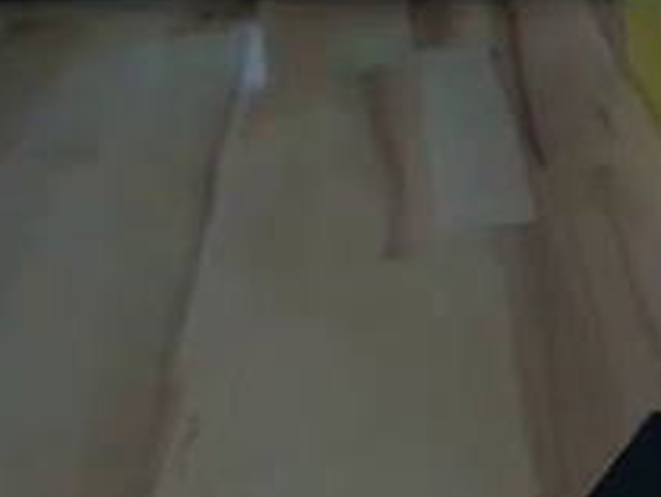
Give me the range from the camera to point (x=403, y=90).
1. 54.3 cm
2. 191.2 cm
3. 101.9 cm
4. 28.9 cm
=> 1.
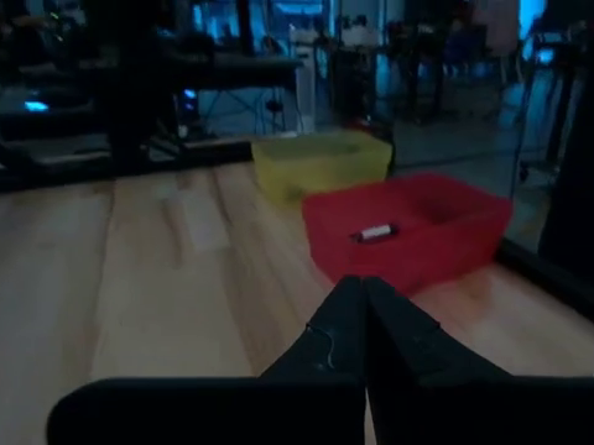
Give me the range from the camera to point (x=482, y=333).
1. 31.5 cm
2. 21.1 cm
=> 1.
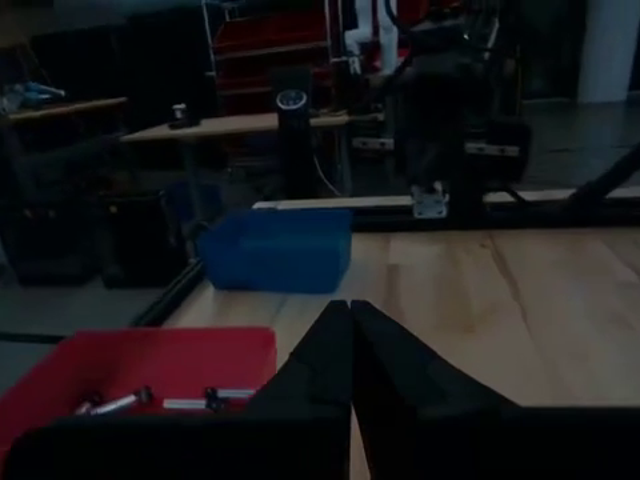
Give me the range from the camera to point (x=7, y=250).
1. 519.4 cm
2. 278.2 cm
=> 2.
